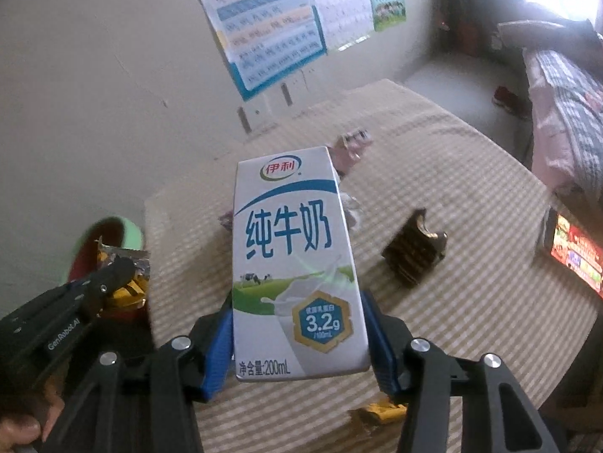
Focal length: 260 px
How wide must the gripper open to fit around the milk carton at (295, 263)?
5.0 centimeters
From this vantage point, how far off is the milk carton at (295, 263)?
10.4 centimeters
